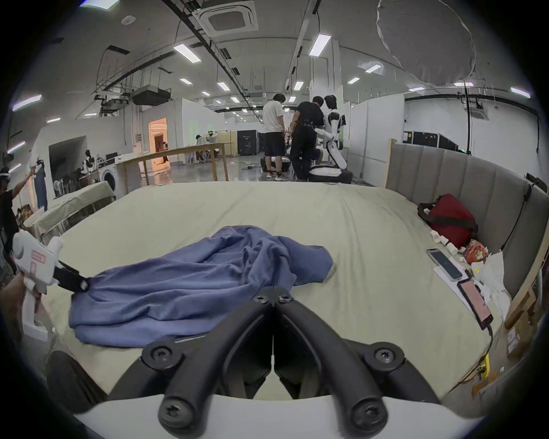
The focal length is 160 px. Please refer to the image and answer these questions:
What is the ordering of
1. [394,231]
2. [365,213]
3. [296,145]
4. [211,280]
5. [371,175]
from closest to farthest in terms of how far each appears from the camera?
[211,280] < [394,231] < [365,213] < [296,145] < [371,175]

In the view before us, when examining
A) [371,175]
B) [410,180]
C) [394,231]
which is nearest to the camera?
[394,231]

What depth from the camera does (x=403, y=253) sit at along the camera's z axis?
13.75 inches

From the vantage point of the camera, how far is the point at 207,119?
6540mm

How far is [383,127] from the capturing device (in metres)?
2.11

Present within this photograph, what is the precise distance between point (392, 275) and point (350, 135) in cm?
400.4

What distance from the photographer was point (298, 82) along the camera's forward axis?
194.93 inches

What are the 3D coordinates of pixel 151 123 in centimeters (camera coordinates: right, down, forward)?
(-563.8, -440.6, 510.6)

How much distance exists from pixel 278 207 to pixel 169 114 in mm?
7690

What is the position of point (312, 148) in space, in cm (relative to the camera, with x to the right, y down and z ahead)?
(60.9, -113.9, 240.0)

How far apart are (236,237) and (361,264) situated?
30.2 centimetres

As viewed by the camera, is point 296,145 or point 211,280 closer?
point 211,280

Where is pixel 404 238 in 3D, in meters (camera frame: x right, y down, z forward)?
(0.420, 0.060, 0.413)

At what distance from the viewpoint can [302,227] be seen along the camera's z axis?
0.48 metres

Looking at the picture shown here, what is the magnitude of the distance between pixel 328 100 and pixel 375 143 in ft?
3.95

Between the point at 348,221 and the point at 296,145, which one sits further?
the point at 296,145

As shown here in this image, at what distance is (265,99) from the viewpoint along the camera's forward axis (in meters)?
6.57

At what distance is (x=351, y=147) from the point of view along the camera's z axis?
10.834ft

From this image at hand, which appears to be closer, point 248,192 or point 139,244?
point 139,244

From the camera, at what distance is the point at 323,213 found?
1.902 feet

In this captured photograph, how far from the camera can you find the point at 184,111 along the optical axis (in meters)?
5.13

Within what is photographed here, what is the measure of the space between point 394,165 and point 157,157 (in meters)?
2.46

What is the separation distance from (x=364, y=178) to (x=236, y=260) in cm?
339.4
